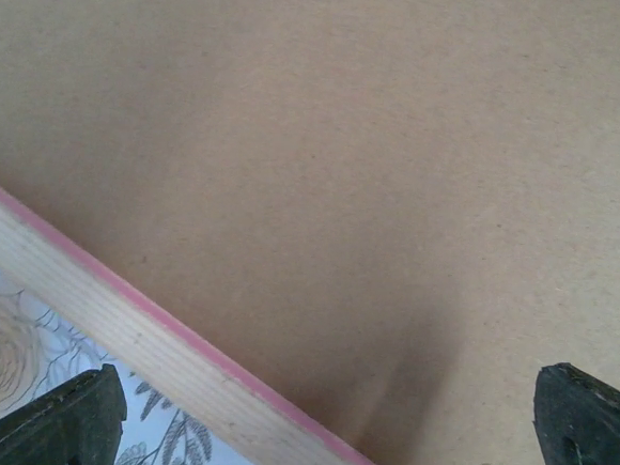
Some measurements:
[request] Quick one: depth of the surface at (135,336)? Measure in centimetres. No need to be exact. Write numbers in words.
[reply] Fourteen centimetres.
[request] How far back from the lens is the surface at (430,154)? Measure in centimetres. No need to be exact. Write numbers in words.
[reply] Fourteen centimetres.
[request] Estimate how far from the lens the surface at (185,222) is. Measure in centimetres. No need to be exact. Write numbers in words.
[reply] Fourteen centimetres.
